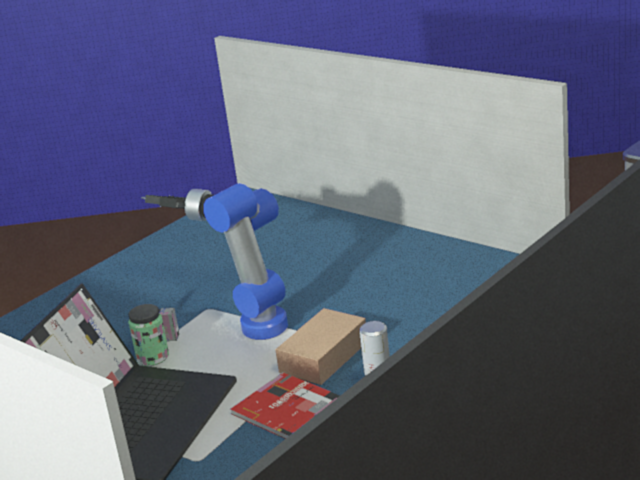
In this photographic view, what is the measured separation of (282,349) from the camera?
2.373m

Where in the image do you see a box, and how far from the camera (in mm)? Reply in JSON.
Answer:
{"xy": [320, 346], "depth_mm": 2367}

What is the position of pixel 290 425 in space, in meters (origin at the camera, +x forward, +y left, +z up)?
(2.212, 0.057, -0.356)

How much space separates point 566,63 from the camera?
474.5cm

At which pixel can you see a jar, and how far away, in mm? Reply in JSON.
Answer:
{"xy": [148, 334], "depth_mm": 2449}

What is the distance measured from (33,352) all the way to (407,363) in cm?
58.0

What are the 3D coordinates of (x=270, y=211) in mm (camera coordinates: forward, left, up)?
(2558, 110, 63)

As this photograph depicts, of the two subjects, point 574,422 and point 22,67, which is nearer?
point 574,422

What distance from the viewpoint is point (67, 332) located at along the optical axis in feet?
7.676

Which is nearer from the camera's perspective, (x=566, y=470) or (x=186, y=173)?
(x=566, y=470)

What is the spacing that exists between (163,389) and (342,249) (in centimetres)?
69.3

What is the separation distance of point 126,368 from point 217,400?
24.2cm

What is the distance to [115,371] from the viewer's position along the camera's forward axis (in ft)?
7.910

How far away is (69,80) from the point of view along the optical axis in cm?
470.2

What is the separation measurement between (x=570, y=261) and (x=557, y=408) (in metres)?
0.307

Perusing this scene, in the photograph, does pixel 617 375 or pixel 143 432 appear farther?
pixel 617 375

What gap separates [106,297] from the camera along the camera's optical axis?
2800 millimetres

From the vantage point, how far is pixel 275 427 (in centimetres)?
221.2

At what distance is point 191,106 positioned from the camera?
187.78 inches
